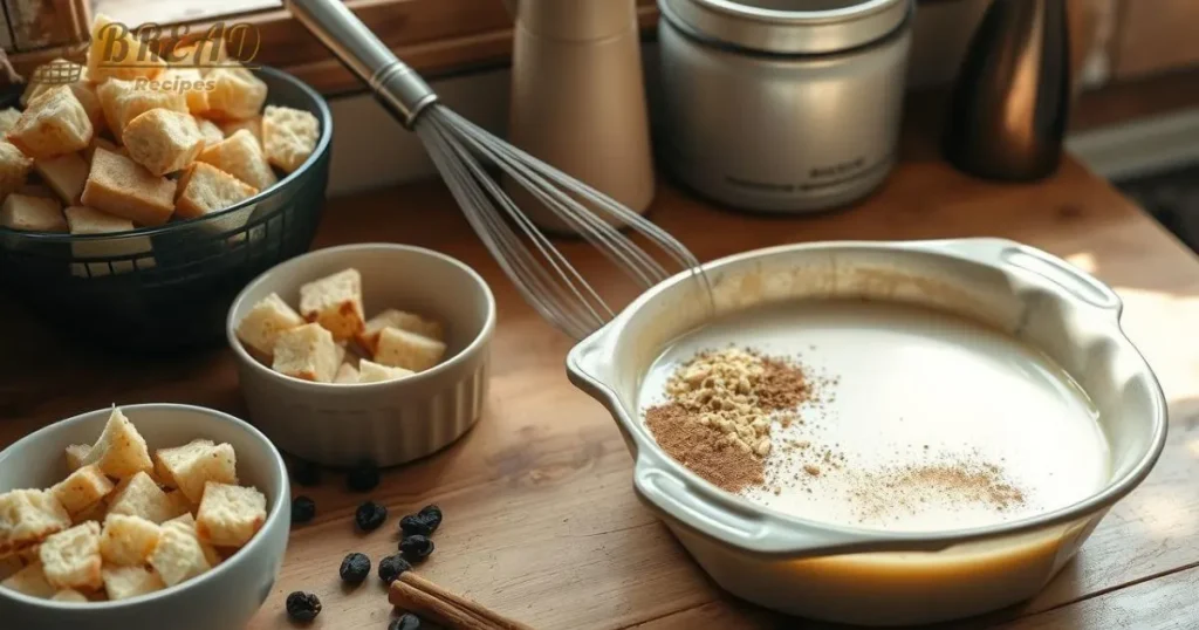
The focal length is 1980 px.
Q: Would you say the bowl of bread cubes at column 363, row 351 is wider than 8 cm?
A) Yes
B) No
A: A) Yes
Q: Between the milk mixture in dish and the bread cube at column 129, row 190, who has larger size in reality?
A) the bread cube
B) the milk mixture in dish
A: B) the milk mixture in dish
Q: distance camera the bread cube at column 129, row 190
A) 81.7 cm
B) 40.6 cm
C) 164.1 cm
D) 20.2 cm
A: A) 81.7 cm
